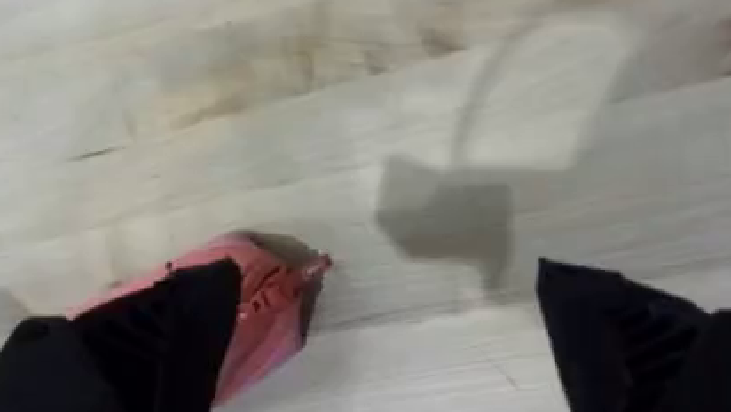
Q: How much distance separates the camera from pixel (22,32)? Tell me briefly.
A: The camera sees pixel (22,32) at a depth of 16.1in.
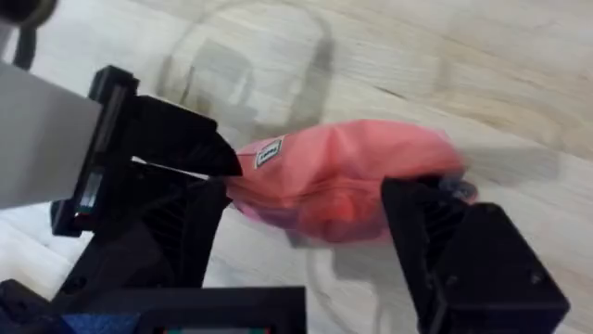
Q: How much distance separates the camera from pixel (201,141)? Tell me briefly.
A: The camera sees pixel (201,141) at a depth of 9.4in.
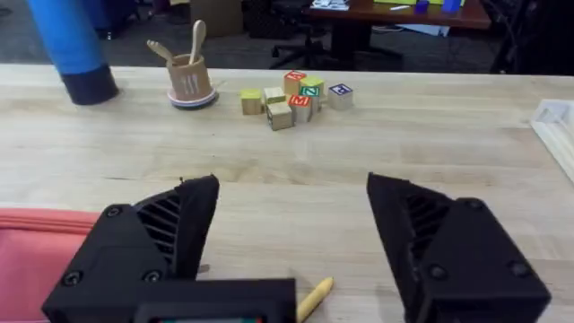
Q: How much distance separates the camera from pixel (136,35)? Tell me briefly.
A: The camera sees pixel (136,35) at a depth of 126.1in.
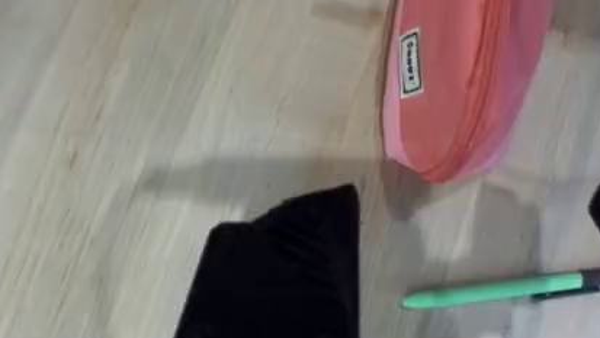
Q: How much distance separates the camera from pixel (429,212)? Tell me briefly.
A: The camera sees pixel (429,212) at a depth of 13.0in.
